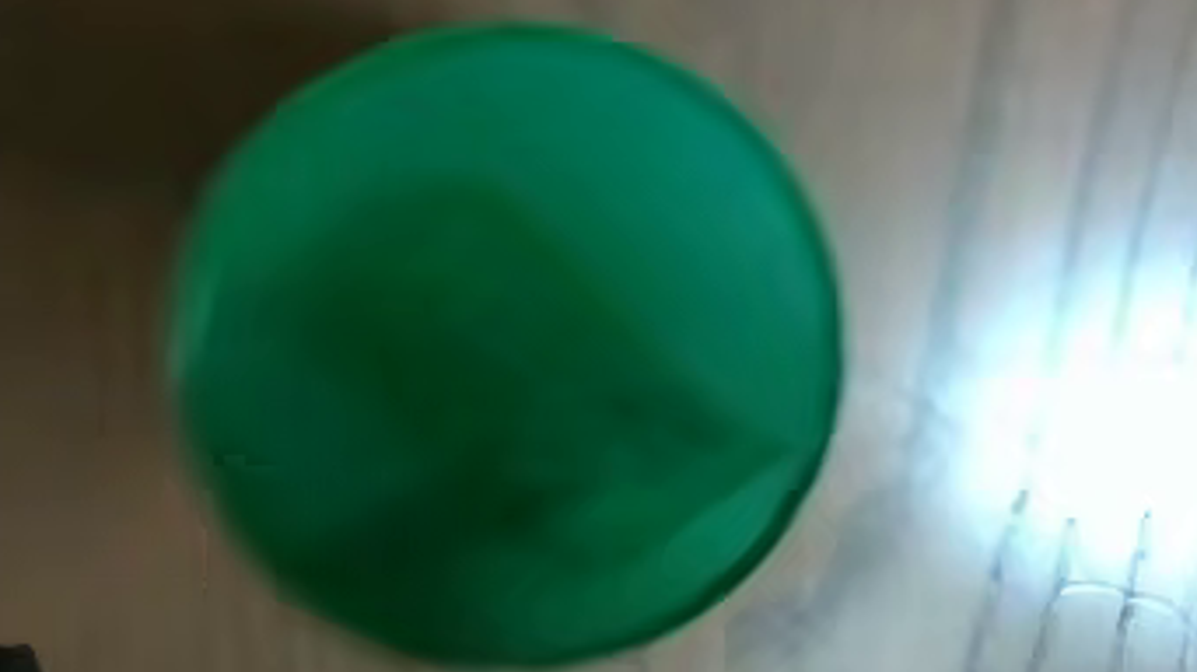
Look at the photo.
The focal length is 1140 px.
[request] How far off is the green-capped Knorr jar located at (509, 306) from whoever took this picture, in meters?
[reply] 0.108 meters
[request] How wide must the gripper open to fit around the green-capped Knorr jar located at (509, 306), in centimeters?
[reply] 6.4 centimeters
